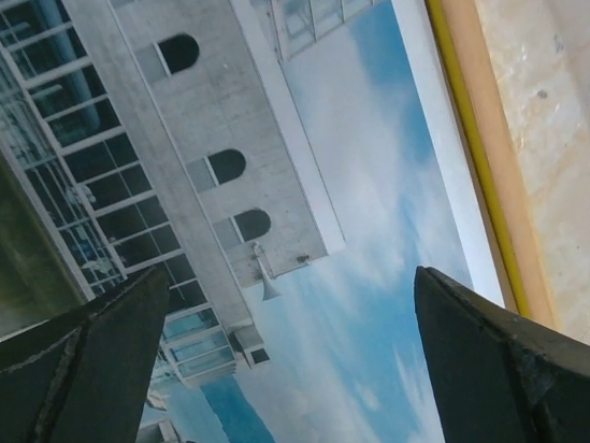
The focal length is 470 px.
| distance between the frame rail at 481,170 and the surface at 317,284 | 4.4 inches. |
| camera range to the frame rail at 481,170 | 10.0 inches. |
| measured depth of the surface at 409,211 | 10.2 inches. |
| front-most of the surface at 317,284, the surface at 543,417 | The surface at 543,417. |
| the surface at 234,257 z-depth | 10.4 inches. |
| the surface at 552,313 depth from viewpoint | 11.2 inches. |
